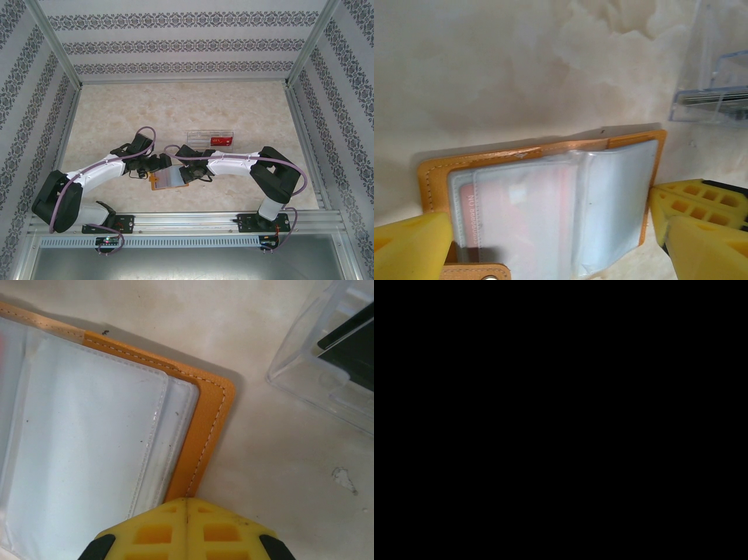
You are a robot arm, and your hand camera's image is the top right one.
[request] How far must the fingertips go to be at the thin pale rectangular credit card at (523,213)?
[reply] 3.4 centimetres
